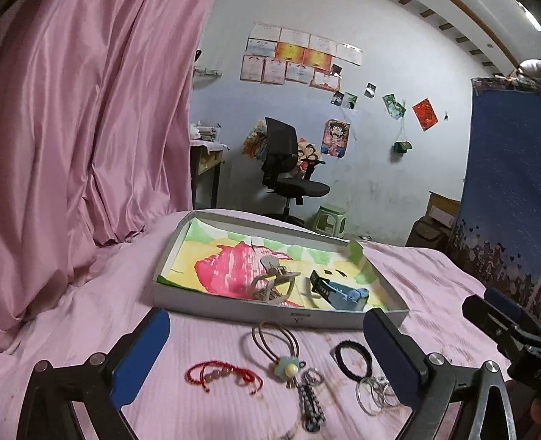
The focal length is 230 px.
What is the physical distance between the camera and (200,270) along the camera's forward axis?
312 mm

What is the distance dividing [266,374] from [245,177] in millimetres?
2074

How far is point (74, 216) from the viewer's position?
36.1cm

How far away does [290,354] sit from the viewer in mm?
204

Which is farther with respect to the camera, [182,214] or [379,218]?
[379,218]

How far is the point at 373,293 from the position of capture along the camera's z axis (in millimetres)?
366

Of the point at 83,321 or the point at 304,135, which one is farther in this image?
the point at 304,135

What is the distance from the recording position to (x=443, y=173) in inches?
90.65

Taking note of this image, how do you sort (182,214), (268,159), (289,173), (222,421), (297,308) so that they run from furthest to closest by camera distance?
(289,173) → (268,159) → (182,214) → (297,308) → (222,421)

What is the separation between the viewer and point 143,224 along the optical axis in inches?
25.77

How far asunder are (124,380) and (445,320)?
0.467 meters

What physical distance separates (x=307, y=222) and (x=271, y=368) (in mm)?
2133

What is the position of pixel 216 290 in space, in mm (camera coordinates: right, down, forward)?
(-69, 89, 279)

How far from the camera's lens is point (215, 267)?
329 millimetres

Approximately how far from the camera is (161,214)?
2.626ft

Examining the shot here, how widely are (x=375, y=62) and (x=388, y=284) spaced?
2.548 metres

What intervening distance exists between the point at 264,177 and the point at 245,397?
69.78 inches

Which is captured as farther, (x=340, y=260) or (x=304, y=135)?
(x=304, y=135)

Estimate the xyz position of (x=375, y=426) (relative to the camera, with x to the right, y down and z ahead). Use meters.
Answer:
(0.093, 0.175, 0.126)

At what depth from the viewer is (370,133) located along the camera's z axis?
6.985 feet

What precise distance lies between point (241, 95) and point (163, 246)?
6.503 feet

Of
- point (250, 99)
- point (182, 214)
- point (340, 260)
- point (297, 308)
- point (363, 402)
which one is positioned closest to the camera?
point (363, 402)

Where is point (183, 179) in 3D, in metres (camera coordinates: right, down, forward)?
(-0.367, -0.178, 0.940)
